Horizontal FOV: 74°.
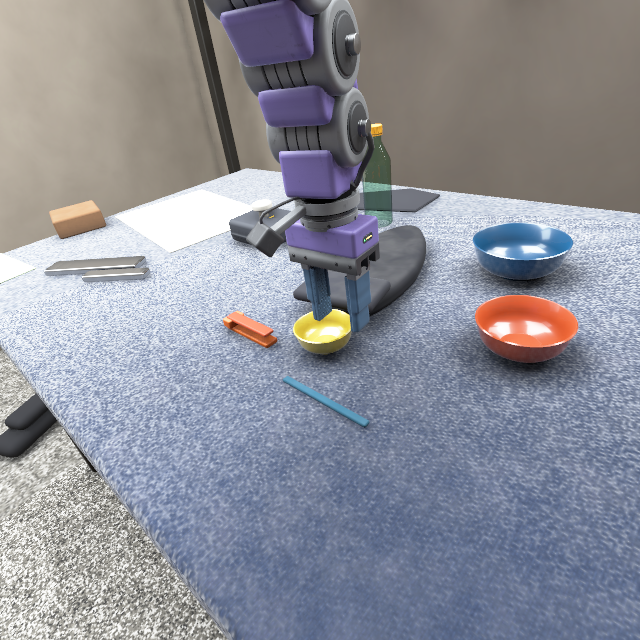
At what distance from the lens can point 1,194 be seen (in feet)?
6.269

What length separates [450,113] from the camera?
4.986ft

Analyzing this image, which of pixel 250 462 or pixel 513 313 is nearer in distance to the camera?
pixel 250 462

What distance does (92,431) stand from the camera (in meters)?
0.496

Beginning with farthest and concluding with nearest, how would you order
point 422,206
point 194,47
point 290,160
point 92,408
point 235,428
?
point 194,47 → point 422,206 → point 92,408 → point 235,428 → point 290,160

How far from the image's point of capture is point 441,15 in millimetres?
1388

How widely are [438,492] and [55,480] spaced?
4.681 feet

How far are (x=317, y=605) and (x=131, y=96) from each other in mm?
2515

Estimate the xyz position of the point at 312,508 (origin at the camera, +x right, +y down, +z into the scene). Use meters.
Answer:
(-0.007, 0.169, 0.377)

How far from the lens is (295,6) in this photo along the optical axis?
29.5 centimetres

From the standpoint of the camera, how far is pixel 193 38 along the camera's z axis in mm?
2265

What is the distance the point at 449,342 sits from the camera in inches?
21.64

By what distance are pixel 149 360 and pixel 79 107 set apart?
6.603 feet

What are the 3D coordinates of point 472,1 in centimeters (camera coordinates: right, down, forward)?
(47.4, -99.1, 131.0)

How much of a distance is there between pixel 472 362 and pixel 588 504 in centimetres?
19.5

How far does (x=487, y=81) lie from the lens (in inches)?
54.67

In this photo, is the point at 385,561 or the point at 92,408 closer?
the point at 385,561

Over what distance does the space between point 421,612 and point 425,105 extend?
1650 millimetres

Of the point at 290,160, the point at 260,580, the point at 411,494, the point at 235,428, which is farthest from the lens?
the point at 235,428

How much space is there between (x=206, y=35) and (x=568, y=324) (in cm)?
207.1

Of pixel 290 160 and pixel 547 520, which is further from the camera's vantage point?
pixel 290 160

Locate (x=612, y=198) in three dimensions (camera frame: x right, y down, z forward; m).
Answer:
(0.908, -0.377, 1.308)

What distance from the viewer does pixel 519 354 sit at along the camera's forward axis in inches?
18.42
